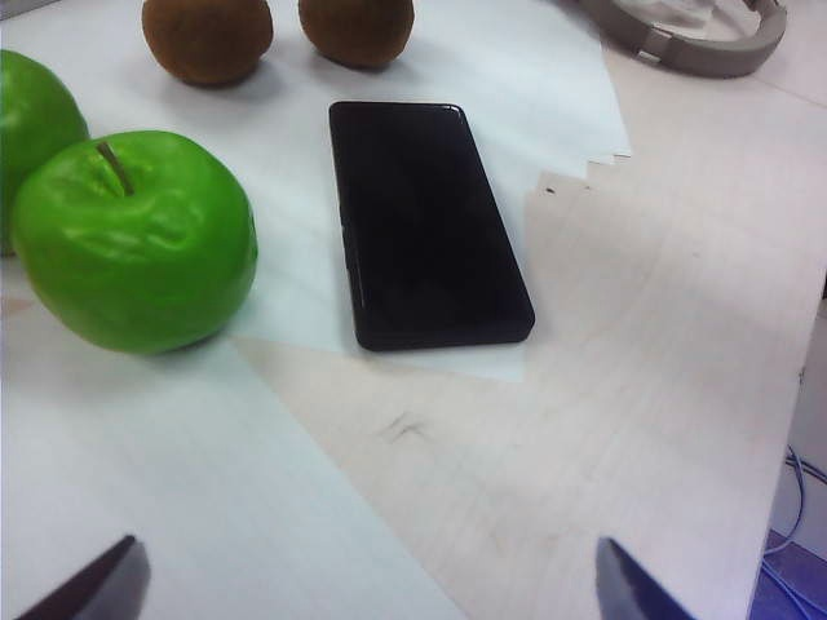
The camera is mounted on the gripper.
1. Are you pointing at the black phone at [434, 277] closely enough that the miss is under 2 centimetres? Write 1 for yes and 0 for no.
0
2. Are you pointing at the white paper at [173, 451] closely enough that the miss is under 4.9 centimetres? Write 1 for yes and 0 for no.
0
3. Are you pointing at the brown fuzzy kiwi at [208, 41] closely enough that the miss is under 5 centimetres? Write 1 for yes and 0 for no.
0
4. Is the brown fuzzy kiwi at [208, 41] beyond where the jaws end up after a 20 centimetres advance along their pointing direction? Write 1 for yes and 0 for no.
1
5. Would moving the gripper 8 centimetres in its pointing direction leave it still before the black phone? Write 1 for yes and 0 for no.
1
6. Please tell me the depth of the white paper at [173, 451] as seen from the camera. Measure in centimeters. Number only.
21.2
